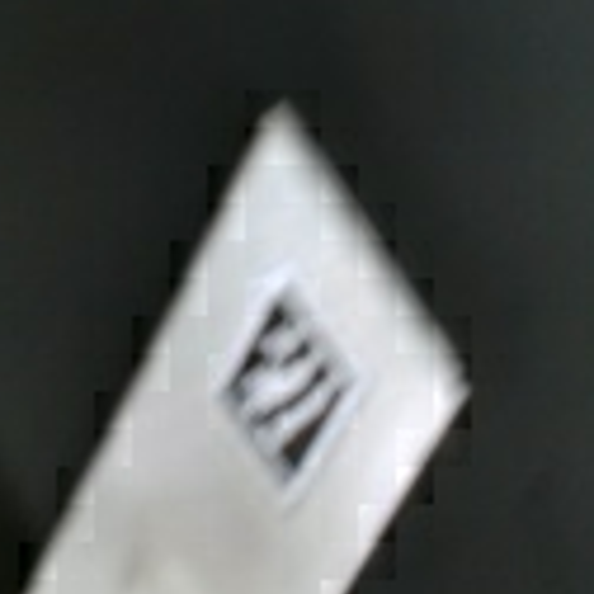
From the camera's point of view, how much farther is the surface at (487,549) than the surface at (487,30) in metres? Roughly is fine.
0.03m

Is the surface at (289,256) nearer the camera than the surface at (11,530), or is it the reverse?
the surface at (289,256)

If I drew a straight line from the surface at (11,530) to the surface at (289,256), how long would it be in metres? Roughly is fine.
0.08m

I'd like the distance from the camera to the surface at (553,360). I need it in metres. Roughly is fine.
0.18m

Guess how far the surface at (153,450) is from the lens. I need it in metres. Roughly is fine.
0.17m

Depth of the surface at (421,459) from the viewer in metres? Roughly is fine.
0.18m

